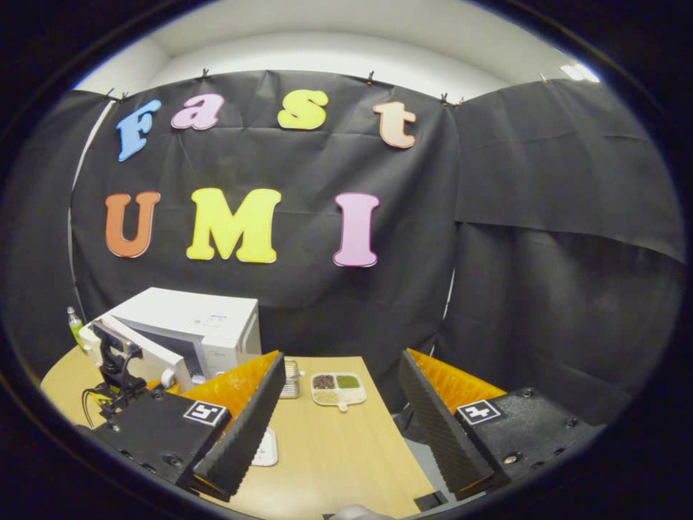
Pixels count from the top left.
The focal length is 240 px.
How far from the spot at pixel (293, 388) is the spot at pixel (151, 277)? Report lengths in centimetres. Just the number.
74.0
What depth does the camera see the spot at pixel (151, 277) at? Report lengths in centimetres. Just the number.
68.1
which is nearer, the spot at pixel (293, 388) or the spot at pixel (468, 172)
spot at pixel (293, 388)
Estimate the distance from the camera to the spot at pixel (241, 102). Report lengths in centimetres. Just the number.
67.5
